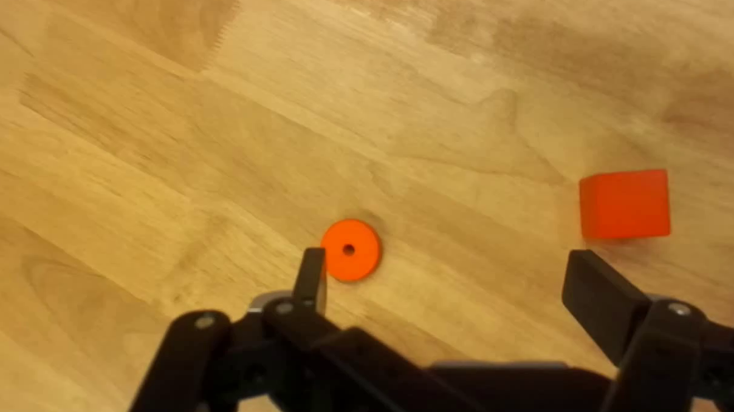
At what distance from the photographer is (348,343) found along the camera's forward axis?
0.093 metres

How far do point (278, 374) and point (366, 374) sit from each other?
0.041 metres

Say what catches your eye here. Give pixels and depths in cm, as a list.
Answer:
- orange disc block (360,252): 26.2 cm

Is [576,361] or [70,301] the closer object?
[576,361]

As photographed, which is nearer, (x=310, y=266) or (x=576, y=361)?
(x=310, y=266)

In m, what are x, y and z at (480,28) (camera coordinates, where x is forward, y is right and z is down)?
(0.265, 0.067, -0.105)

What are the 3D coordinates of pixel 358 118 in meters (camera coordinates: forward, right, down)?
(0.276, -0.005, -0.055)

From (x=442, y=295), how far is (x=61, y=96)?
299mm

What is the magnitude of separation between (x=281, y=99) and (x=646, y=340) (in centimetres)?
24.3

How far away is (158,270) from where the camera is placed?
11.70 inches

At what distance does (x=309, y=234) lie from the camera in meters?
0.279

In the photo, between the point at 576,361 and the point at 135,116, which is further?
the point at 135,116

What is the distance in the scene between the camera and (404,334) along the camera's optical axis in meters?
0.266

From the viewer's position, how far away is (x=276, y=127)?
286mm

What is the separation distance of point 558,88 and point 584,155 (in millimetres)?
41

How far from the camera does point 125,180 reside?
0.999 feet

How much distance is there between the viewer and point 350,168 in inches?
10.87

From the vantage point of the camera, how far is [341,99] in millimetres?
279
